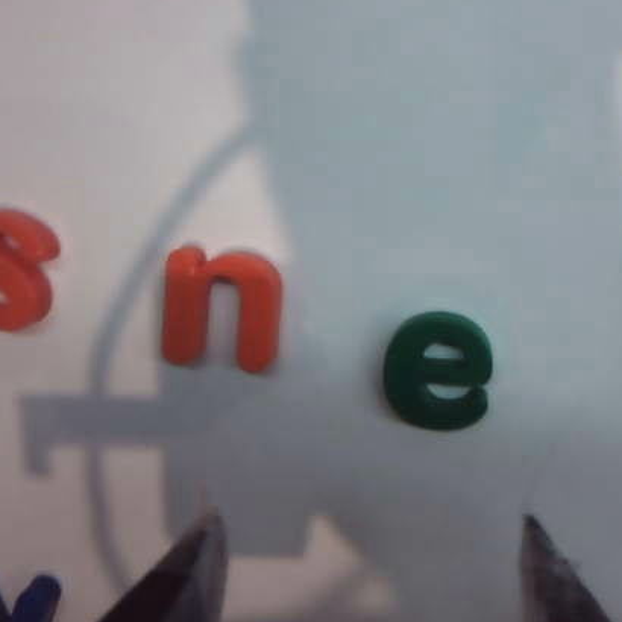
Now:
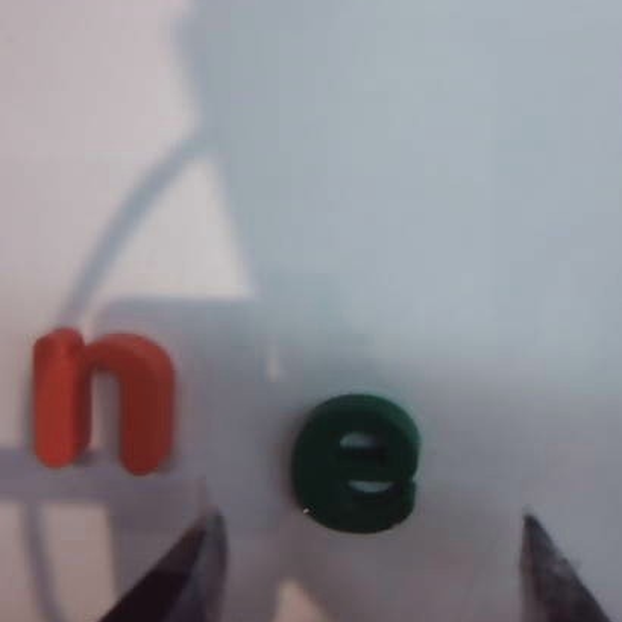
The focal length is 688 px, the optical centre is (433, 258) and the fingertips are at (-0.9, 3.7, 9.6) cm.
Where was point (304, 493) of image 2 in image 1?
[392, 394]
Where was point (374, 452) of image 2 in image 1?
[452, 361]
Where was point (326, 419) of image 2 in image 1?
[413, 330]
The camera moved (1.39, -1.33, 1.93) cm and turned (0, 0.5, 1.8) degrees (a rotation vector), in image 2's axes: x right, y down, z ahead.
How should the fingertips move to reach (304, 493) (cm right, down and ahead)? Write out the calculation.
Match in image 1: (392, 394)
Lens distortion: small
Corrected for the turn = (392, 394) rotated by (0, -0.5, -1.8) degrees = (390, 395)
Parallax in y = 395 - 493 = -98 px
Pixels from centre = 395 - 258 = 137 px
Depth = (focal length · move down - pixels from centre · move ahead) / parallax = (688 · (-1.33) - 137 · 1.93) / (-98) = (-915.04 - 264.41) / (-98) = -1179.45 / (-98) = 12.0 cm
Right of the camera = (x - centre x) · depth / focal length = (304 - 433) · 12.0 / 688 = -2.2 cm
Down from the camera = (y - centre y) · depth / focal length = (493 - 258) · 12.0 / 688 = 4.1 cm
Offset = (right, down, depth) - fingertips = (-2.2, 4.1, 12.0) - (-0.9, 3.7, 9.6) = (-1.3, 0.4, 2.4) cm
Between the fingers? no
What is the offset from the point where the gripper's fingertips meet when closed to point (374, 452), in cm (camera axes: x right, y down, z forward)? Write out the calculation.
Match in image 1: (452, 361)
Lens distortion: small
Corrected for the turn = (452, 361) rotated by (0, -0.5, -1.8) degrees = (449, 360)
Parallax in y = 360 - 452 = -92 px
Pixels from centre = 360 - 258 = 102 px
Depth = (focal length · move down - pixels from centre · move ahead) / parallax = (688 · (-1.33) - 102 · 1.93) / (-92) = (-915.04 - 196.86) / (-92) = -1111.9 / (-92) = 12.1 cm
Right of the camera = (x - centre x) · depth / focal length = (374 - 433) · 12.1 / 688 = -1.0 cm
Down from the camera = (y - centre y) · depth / focal length = (452 - 258) · 12.1 / 688 = 3.4 cm
Offset = (right, down, depth) - fingertips = (-1.0, 3.4, 12.1) - (-0.9, 3.7, 9.6) = (-0.1, -0.3, 2.5) cm
Between the fingers? no
